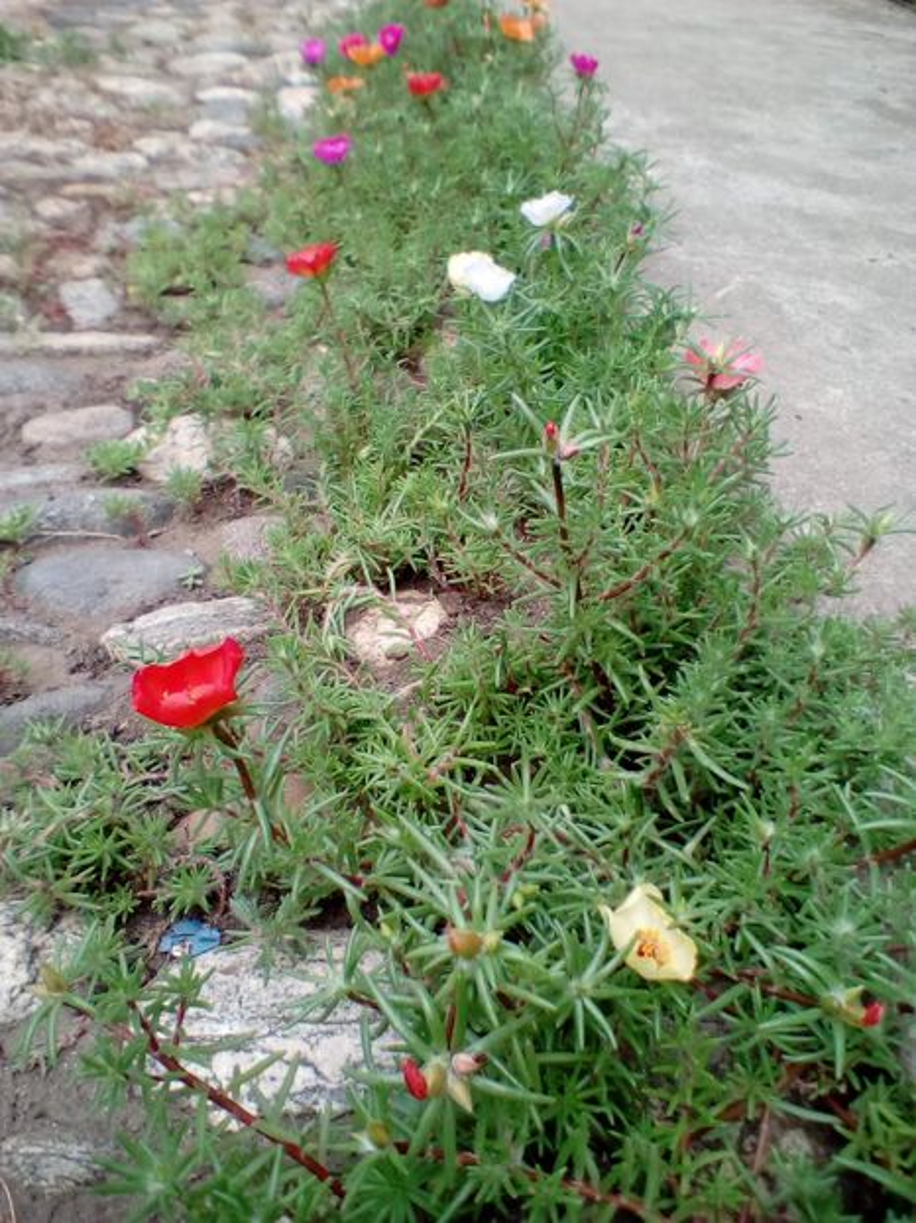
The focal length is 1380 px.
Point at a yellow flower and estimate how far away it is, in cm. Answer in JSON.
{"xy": [649, 936], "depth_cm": 57.7}
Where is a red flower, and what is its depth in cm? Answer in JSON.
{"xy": [189, 687], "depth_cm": 60.1}
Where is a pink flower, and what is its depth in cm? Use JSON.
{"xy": [724, 364], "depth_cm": 75.7}
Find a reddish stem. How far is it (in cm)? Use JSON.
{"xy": [232, 1106], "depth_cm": 58.3}
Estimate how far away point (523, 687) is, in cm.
78.1
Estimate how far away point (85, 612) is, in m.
0.905
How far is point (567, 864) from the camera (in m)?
0.675
